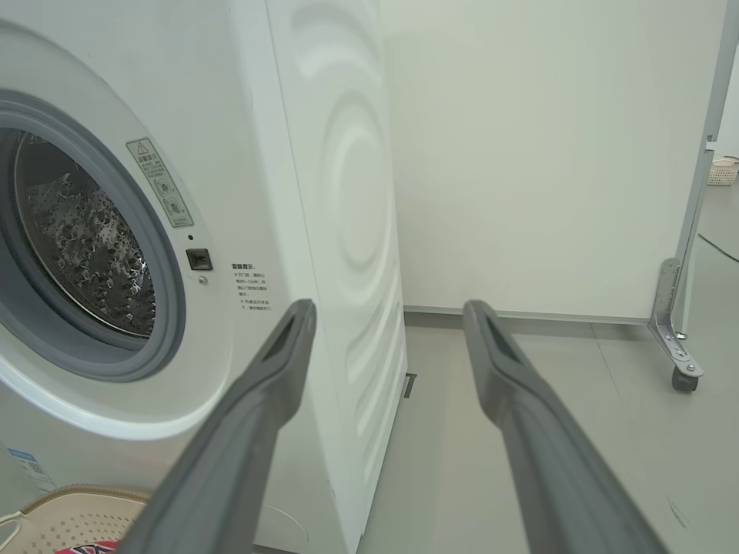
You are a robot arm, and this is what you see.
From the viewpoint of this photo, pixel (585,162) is 750mm away.
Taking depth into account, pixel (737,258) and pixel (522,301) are 985mm apart.
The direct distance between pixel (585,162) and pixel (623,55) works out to 182mm.
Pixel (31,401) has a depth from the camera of 478mm.
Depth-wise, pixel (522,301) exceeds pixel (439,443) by 234mm.
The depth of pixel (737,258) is 1269mm.
